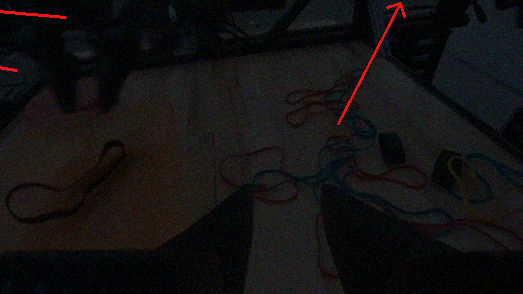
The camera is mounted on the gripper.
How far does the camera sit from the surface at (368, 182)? 0.308 m
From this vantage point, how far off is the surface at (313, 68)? 0.537 m
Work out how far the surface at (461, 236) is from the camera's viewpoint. 0.249 m
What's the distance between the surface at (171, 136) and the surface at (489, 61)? 2.738 m
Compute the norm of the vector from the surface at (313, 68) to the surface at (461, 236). 0.390 m
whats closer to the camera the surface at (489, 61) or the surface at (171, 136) the surface at (171, 136)
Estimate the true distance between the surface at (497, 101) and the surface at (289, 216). 2.200 m
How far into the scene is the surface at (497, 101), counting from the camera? 1.780 m
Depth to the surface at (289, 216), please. 0.281 m
